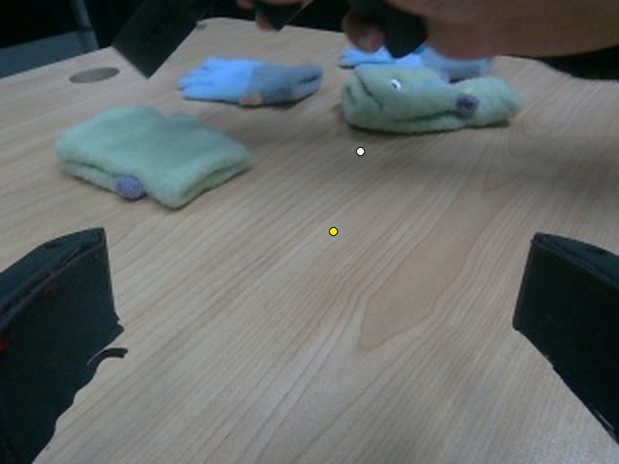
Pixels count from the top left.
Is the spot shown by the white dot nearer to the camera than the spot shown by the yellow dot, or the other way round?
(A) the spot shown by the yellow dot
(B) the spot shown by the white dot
(A) the spot shown by the yellow dot
